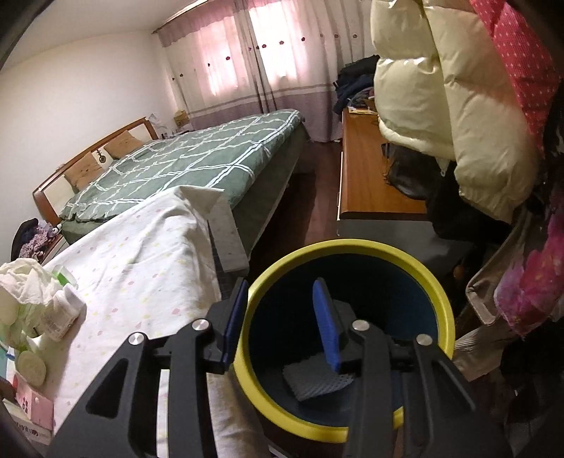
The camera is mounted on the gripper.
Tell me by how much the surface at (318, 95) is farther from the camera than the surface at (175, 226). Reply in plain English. About 1.942 m.
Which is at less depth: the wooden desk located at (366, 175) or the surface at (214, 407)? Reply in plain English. It's the surface at (214, 407).
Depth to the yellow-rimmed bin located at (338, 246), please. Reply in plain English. I'd estimate 0.271 m.
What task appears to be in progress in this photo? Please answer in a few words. Placing or retrieving cloth items
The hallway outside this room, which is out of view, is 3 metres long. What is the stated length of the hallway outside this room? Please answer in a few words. 3 metres
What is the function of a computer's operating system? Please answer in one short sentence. It manages the computer's hardware and allows other programs to run.
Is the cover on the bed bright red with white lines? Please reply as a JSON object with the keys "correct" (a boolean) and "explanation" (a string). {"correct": false, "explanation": "The cover on the bed is green with white lines, not bright red."}
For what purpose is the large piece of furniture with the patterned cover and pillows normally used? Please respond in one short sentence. It is normally used for sleeping or resting.
